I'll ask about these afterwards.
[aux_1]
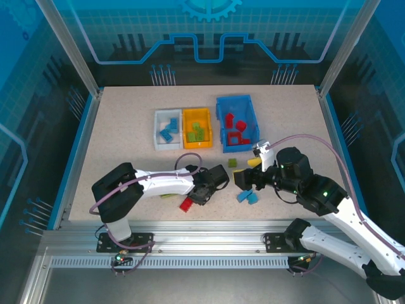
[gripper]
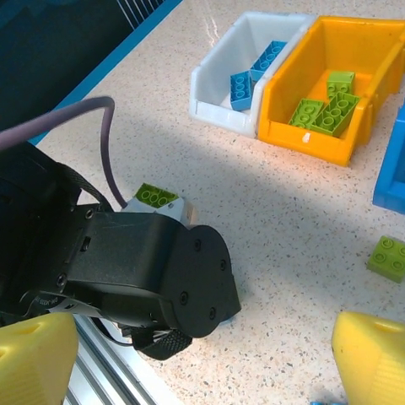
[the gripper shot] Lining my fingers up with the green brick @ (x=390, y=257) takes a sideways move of 0.18 m to the right.
